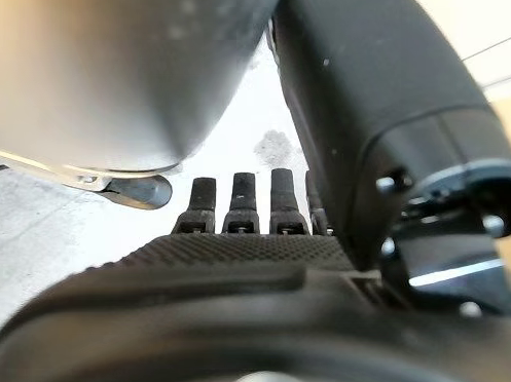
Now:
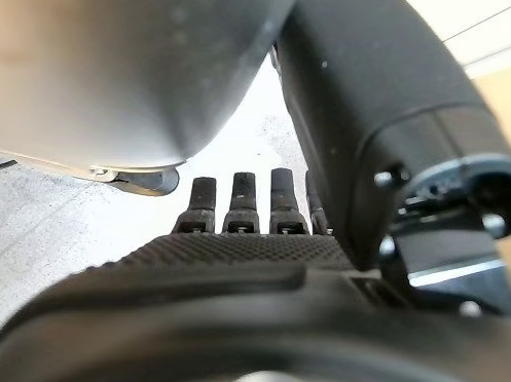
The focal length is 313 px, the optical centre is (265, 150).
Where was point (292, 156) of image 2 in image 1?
hidden
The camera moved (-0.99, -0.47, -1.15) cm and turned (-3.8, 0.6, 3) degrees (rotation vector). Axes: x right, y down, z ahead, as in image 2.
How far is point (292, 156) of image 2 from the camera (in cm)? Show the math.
Match in image 1: hidden, so can't triangulate
Depth ≈ 60.8 cm
